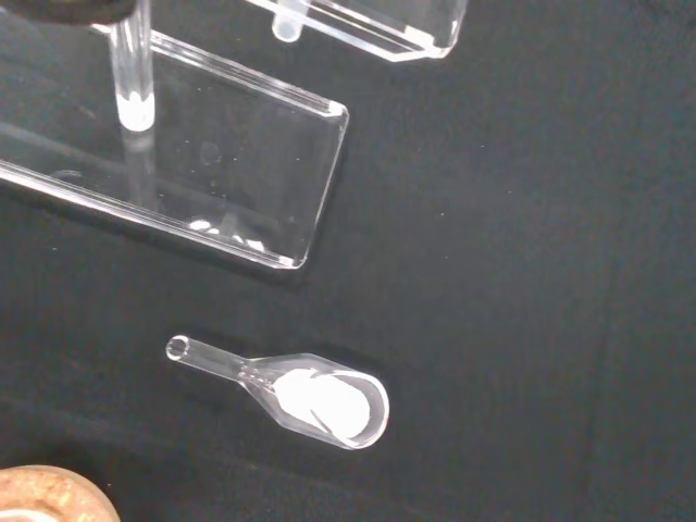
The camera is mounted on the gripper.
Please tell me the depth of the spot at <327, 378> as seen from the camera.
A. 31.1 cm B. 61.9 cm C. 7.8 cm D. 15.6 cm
A
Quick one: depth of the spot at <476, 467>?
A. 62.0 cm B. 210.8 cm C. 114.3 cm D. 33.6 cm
D
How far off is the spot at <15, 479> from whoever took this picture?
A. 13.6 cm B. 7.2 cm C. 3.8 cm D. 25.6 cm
D
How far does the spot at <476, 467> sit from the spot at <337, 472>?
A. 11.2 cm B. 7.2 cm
B
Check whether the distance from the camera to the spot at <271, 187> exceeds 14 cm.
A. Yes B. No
A
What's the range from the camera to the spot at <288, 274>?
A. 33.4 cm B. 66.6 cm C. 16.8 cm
A
